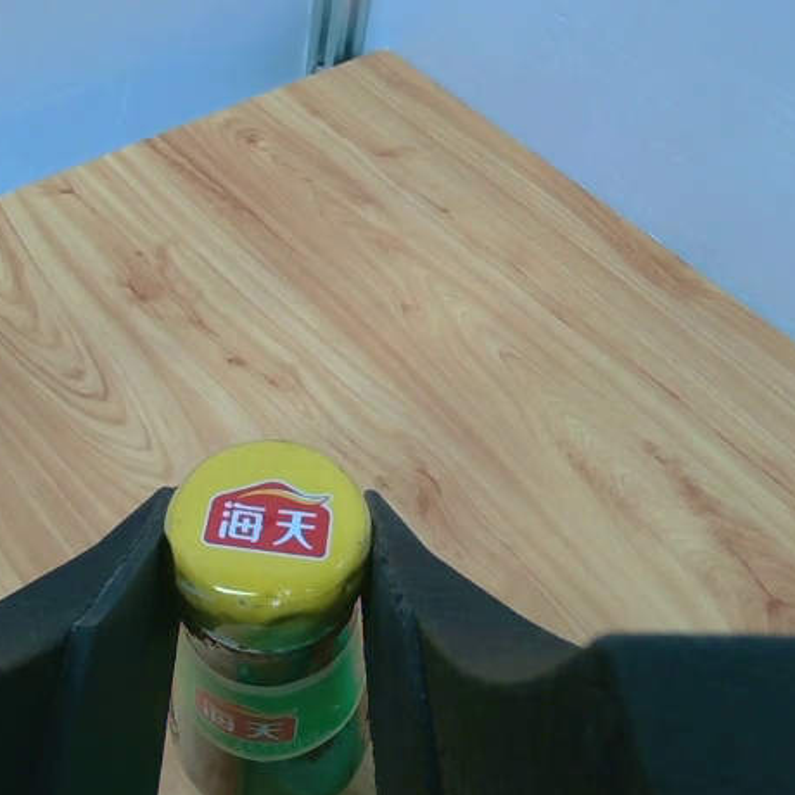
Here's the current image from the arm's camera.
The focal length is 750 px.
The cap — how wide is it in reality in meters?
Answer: 0.031 m.
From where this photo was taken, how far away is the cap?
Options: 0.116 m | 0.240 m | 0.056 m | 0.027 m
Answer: 0.116 m
